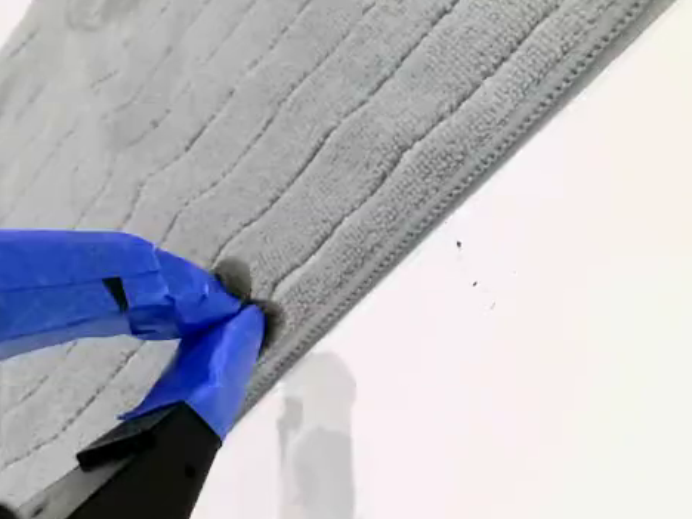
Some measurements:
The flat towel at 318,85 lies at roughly 19 centimeters from the camera.
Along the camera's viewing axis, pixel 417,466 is 14 centimeters out.
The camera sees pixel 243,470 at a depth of 16 centimeters.
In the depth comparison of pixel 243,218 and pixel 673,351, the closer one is pixel 673,351.
